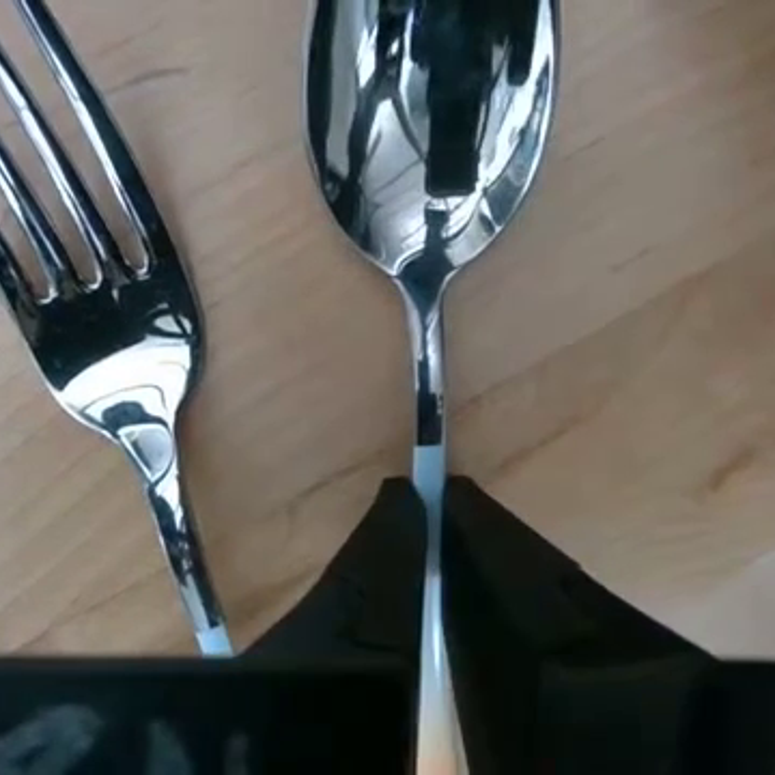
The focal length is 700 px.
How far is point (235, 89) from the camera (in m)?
0.10
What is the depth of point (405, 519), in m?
0.09
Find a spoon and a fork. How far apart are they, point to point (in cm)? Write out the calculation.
Spoon: at (431, 72), depth ≈ 9.3 cm
Fork: at (110, 326), depth ≈ 9.9 cm
Gap in the image plane ≈ 5.6 cm
Depth gap = 9.9 - 9.3 = 0.6 cm
Distance = sqrt(gap in the image plane^2 + depth gap^2) = sqrt(5.6^2 + 0.6^2) = 5.6 cm
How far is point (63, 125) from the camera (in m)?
0.10
